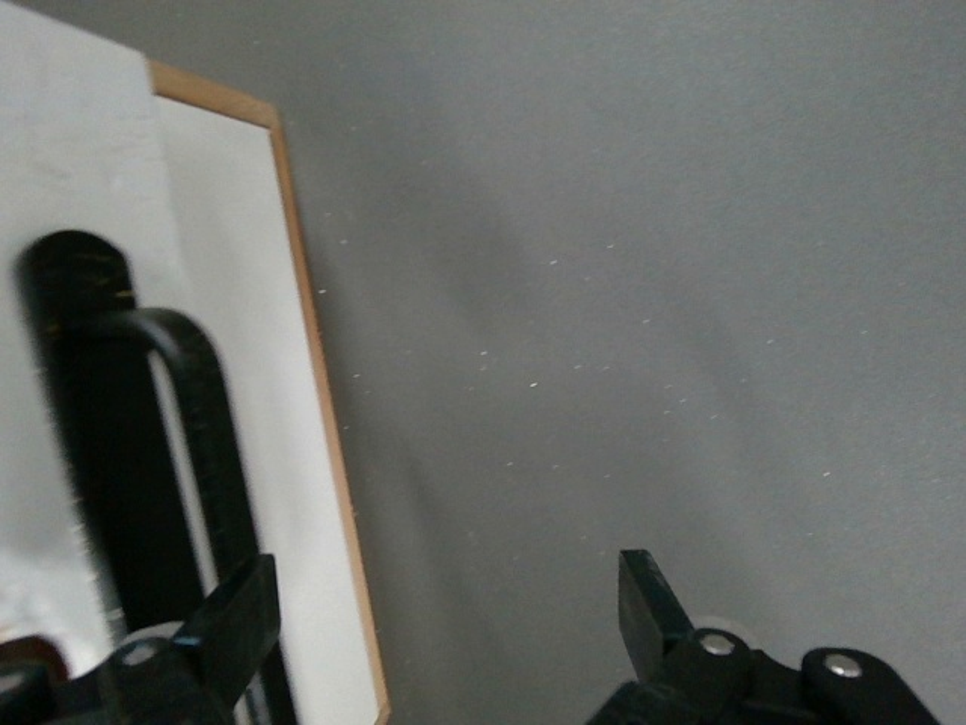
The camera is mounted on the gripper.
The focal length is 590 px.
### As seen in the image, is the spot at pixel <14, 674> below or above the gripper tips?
The spot at pixel <14, 674> appears below the gripper tips in the image.

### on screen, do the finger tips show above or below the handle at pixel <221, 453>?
The finger tips appear below the handle at pixel <221, 453> in the frame.

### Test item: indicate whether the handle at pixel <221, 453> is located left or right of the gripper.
Going by the photo, left.

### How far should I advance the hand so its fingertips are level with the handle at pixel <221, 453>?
About 0.4 inches along the axis.

